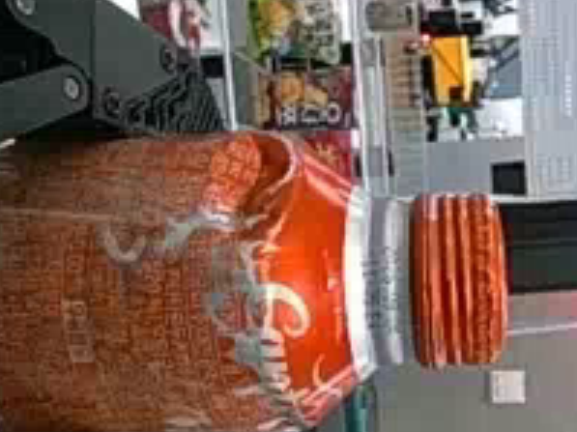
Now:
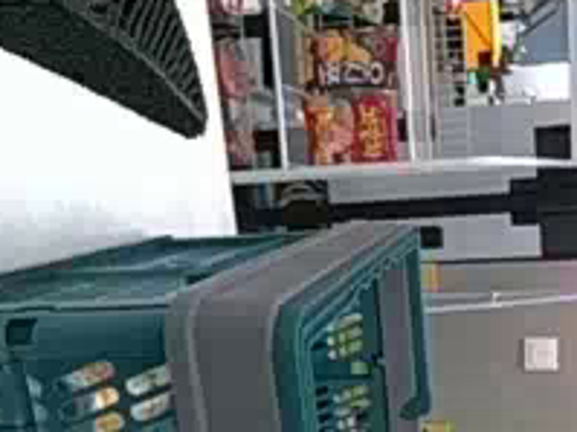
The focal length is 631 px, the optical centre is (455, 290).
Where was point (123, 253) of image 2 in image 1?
hidden
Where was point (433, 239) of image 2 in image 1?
hidden
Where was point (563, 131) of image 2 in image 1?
[518, 168]
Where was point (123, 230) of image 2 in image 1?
hidden
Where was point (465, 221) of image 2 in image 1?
hidden
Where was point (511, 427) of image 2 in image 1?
out of view
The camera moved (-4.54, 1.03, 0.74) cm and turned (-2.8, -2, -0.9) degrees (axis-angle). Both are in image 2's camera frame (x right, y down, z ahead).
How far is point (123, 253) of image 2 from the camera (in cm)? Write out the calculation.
Match in image 1: hidden, so can't triangulate
Estimated depth ≈ 49.3 cm
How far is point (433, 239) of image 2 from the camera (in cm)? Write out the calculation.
Match in image 1: hidden, so can't triangulate
Estimated depth ≈ 185.9 cm
